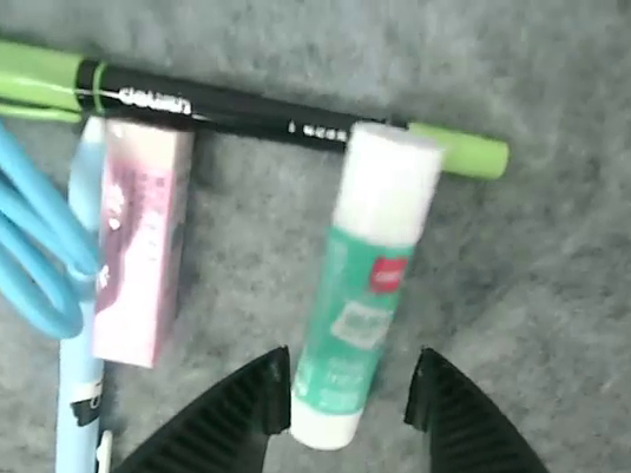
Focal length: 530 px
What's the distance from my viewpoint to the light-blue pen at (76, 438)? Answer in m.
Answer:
About 0.166m.
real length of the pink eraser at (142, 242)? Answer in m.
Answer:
About 0.065m.
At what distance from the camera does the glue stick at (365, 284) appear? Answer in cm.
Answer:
About 12.5cm.
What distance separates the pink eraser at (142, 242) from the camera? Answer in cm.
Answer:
About 13.8cm.
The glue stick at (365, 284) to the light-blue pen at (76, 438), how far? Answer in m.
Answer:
About 0.108m.
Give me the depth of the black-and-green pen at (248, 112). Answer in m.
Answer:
About 0.132m.
